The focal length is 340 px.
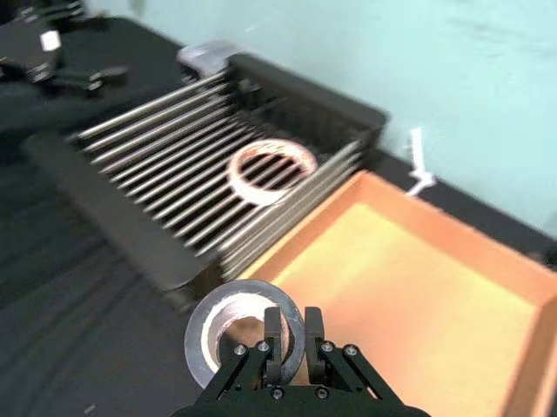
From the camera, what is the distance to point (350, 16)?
15.13 inches

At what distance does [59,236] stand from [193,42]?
0.458 metres

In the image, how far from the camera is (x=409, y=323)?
0.276 metres

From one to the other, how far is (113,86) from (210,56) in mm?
213

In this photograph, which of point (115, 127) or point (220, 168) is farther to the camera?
point (220, 168)

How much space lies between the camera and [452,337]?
0.269 m

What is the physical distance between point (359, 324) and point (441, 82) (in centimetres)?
25.9

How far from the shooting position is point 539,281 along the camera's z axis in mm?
278

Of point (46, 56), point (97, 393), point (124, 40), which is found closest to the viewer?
point (97, 393)

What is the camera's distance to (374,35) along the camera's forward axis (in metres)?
0.376

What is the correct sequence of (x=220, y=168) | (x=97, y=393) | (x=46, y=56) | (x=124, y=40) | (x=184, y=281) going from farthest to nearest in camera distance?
(x=124, y=40), (x=220, y=168), (x=46, y=56), (x=97, y=393), (x=184, y=281)

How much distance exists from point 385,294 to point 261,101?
0.261 m

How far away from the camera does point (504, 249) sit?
285 millimetres

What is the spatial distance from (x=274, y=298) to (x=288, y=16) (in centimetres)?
40.2

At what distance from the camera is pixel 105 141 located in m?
0.333

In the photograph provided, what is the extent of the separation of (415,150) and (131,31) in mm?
625

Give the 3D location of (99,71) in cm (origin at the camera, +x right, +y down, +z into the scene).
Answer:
(-16.6, -13.1, 31.2)

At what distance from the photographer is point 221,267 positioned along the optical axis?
23.2cm

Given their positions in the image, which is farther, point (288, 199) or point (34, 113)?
point (34, 113)

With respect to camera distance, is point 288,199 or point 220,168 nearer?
point 288,199

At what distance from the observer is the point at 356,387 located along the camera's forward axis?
13.9 centimetres

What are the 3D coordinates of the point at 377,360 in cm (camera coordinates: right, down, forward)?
(7.2, 11.0, 25.5)

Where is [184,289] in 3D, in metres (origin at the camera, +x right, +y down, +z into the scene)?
(-0.056, 0.044, 0.199)
